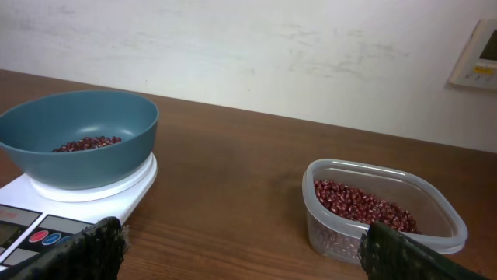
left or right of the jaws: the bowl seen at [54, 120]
Left, judging by the image.
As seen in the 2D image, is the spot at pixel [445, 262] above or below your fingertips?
The spot at pixel [445, 262] appears below the fingertips in the 2D image.
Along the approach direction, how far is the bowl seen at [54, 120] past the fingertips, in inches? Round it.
Around 10 inches to go.
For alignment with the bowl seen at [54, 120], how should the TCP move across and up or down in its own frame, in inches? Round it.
You'd move 10 inches to the left and 2 inches down.
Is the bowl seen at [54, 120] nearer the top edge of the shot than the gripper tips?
Yes.
